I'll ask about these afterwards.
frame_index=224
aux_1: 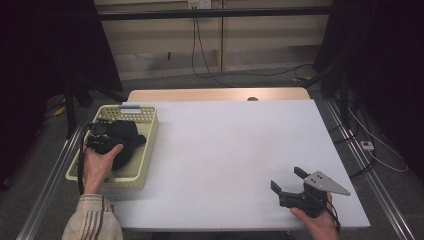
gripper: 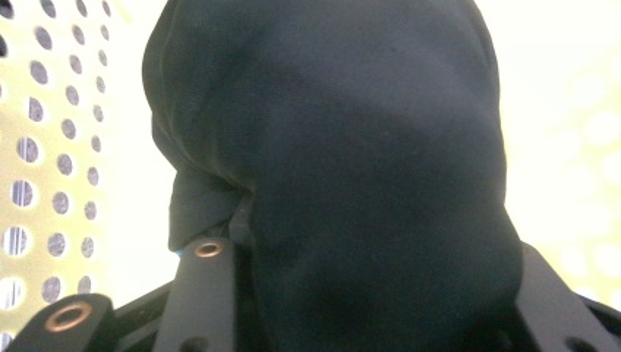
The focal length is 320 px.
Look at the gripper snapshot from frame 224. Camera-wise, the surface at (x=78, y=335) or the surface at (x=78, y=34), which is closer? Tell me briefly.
Should be the surface at (x=78, y=335).

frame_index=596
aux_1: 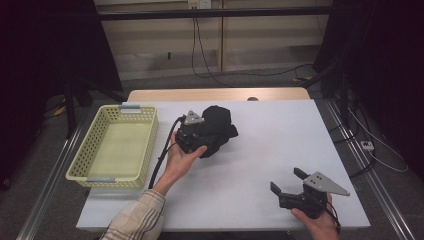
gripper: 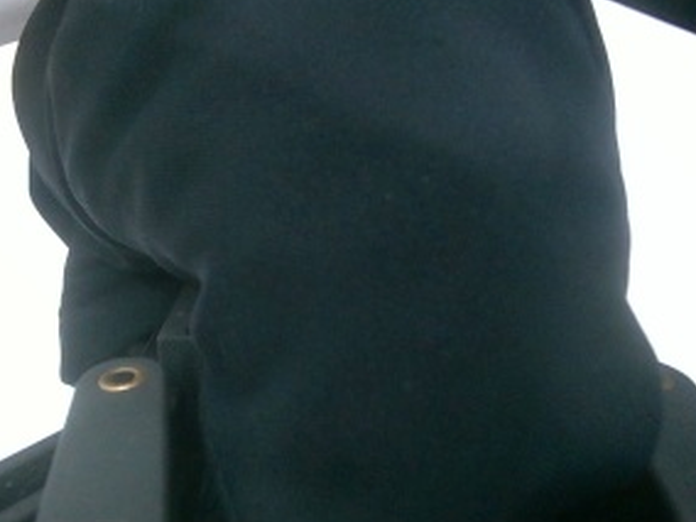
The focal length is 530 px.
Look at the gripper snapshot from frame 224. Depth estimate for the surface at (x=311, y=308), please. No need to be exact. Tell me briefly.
Depth: 0.06m.

